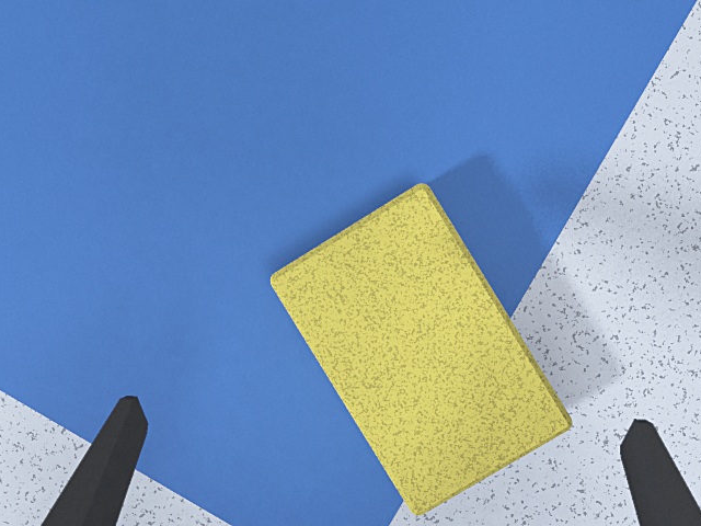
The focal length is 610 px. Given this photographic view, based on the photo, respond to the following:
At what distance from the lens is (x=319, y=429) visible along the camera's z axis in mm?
219

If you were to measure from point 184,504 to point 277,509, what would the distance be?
0.034 m

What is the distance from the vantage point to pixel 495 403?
0.190 metres

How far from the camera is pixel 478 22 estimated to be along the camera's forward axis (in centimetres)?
21.0

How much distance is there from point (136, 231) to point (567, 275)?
153mm

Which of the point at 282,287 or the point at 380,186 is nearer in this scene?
the point at 282,287

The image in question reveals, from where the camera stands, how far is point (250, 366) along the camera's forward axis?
0.219 meters

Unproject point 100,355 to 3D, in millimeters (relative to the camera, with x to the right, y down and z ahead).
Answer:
(-91, 34, 223)

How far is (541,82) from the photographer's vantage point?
0.209 m

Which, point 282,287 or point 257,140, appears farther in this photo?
point 257,140

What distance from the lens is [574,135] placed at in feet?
0.687

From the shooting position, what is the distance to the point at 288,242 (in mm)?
217

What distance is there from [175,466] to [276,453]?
0.122 ft

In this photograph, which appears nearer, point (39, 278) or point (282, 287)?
point (282, 287)

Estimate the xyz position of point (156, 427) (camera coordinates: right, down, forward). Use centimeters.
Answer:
(-7.0, 6.0, 22.2)

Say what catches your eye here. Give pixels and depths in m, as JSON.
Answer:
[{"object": "sponge", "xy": [421, 350], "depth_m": 0.191}]

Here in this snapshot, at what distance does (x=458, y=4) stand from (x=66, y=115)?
0.144 metres

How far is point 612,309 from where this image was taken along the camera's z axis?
21.1cm
